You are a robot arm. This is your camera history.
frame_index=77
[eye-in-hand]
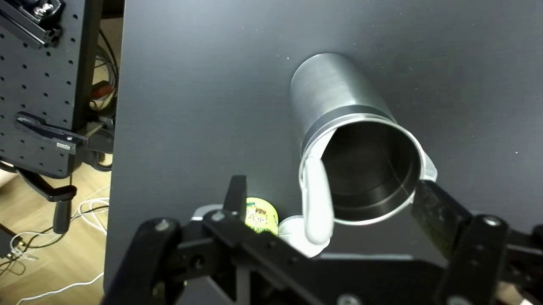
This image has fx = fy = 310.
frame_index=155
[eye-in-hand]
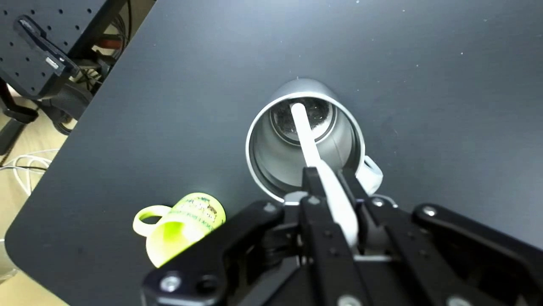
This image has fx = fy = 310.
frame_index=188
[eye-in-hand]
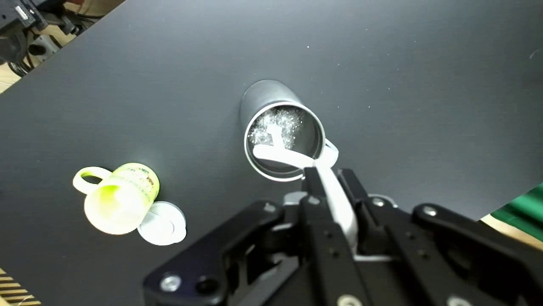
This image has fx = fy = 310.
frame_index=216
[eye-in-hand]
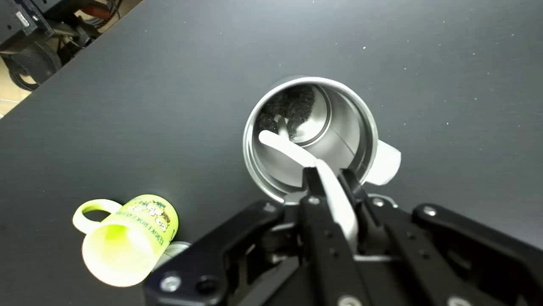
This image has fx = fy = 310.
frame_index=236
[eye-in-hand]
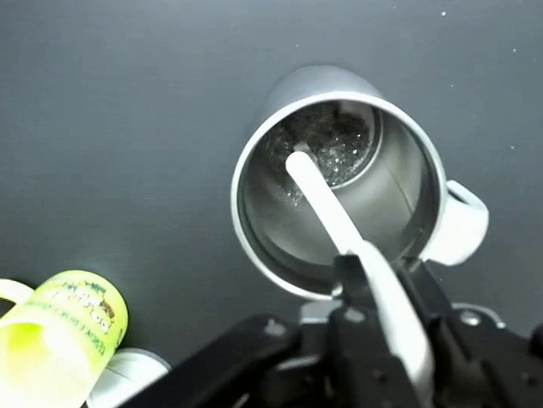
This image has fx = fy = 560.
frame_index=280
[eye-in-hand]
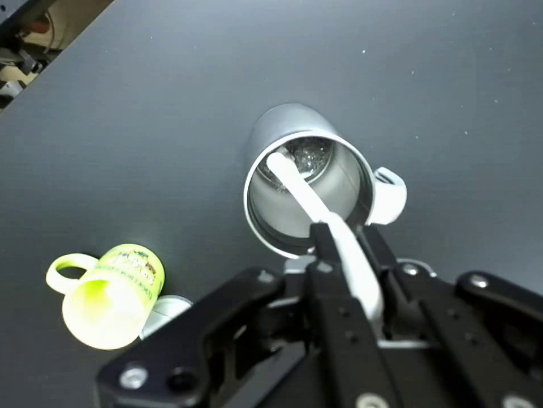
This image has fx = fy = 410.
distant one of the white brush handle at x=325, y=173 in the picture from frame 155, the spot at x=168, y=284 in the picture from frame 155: the white brush handle at x=325, y=173 in the picture from frame 155
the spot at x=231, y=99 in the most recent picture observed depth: 47.0 cm
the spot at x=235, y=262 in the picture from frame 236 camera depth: 47.6 cm
